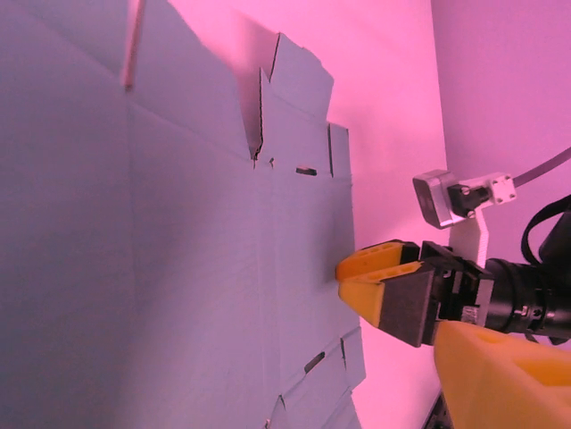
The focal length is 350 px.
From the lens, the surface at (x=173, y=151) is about 19 cm away.
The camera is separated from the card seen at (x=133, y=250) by 17 cm.
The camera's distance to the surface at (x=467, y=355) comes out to 7 cm.
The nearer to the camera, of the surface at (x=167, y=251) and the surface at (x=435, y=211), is the surface at (x=167, y=251).
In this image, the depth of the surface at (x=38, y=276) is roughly 13 cm.
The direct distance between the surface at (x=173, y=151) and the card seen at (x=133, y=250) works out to 6 cm.
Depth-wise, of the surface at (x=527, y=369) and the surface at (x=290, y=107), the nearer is the surface at (x=527, y=369).
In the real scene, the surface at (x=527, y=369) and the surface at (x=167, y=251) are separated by 16 cm, point to point.
